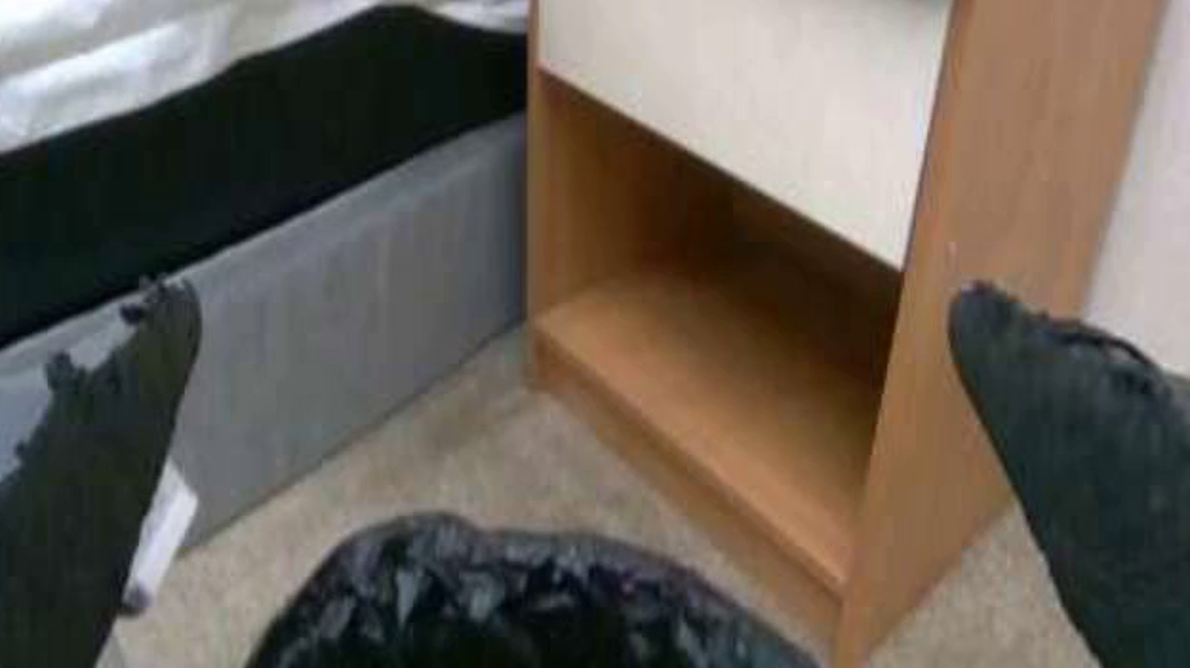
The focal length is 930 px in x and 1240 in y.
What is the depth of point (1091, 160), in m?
0.739
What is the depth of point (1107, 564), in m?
0.095
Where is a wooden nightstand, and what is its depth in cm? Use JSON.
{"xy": [838, 96], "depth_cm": 60.8}
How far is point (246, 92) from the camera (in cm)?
76.4
